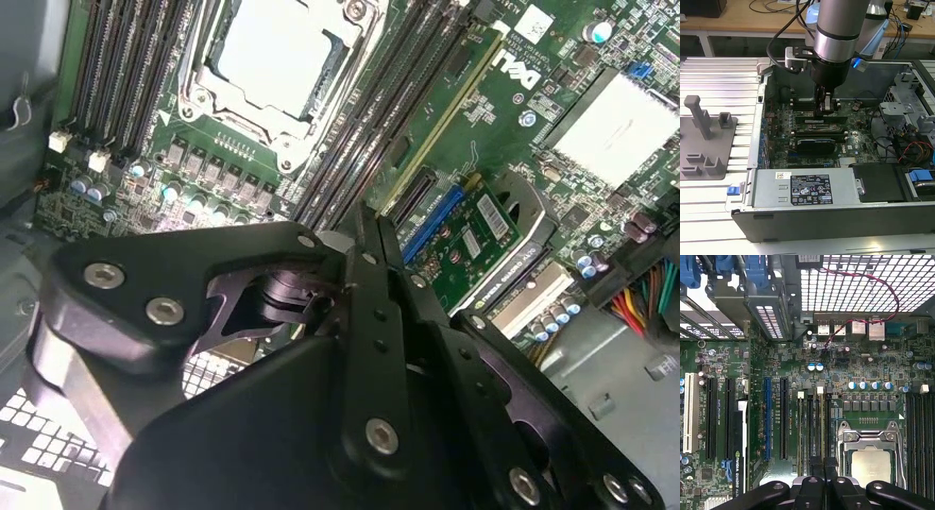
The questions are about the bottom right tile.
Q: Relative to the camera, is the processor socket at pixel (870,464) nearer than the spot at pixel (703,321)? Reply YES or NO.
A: NO
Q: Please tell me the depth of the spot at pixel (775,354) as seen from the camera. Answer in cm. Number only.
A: 24.4
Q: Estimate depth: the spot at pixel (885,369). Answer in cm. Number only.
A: 24.3
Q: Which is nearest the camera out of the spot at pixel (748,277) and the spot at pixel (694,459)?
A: spot at pixel (748,277)
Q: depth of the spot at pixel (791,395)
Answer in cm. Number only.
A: 23.9
